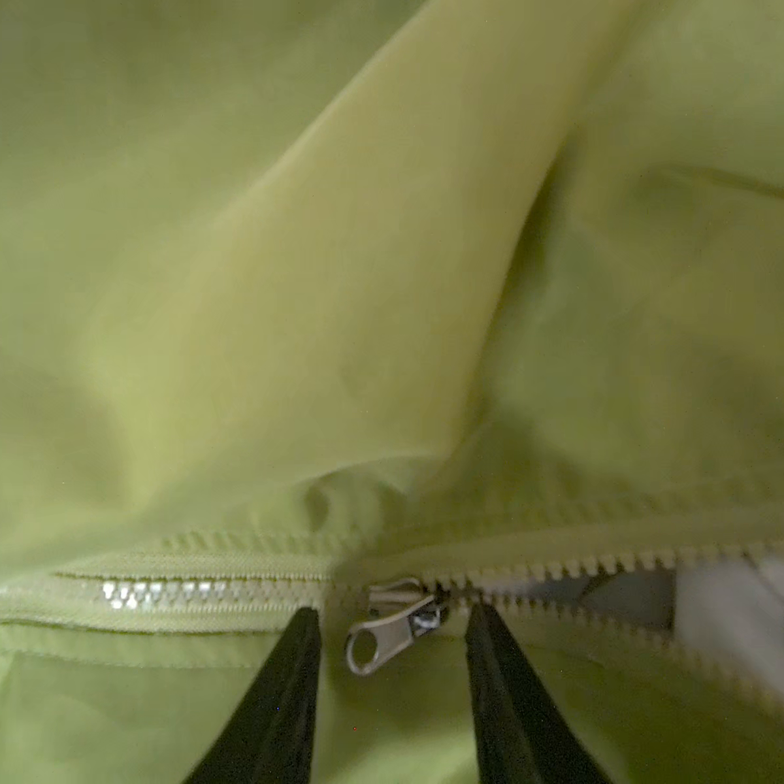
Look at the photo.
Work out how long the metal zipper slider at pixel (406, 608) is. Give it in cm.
It measures roughly 2.2 cm.
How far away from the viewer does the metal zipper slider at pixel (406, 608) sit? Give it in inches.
It's roughly 3.7 in from the lens.
